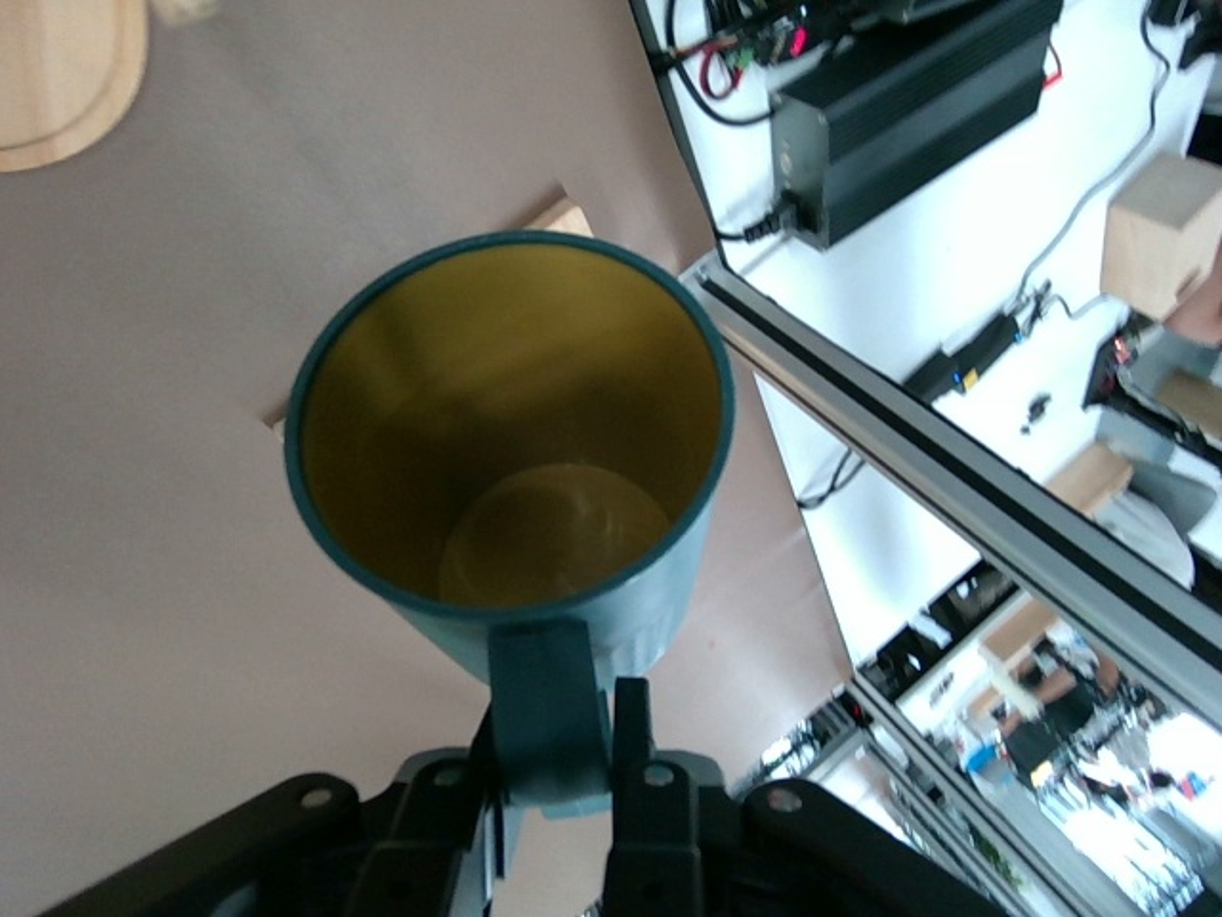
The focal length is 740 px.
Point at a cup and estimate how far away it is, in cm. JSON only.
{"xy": [506, 428], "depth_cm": 19.3}
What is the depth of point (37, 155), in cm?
31.3
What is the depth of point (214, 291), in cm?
39.7
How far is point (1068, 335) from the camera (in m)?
1.123
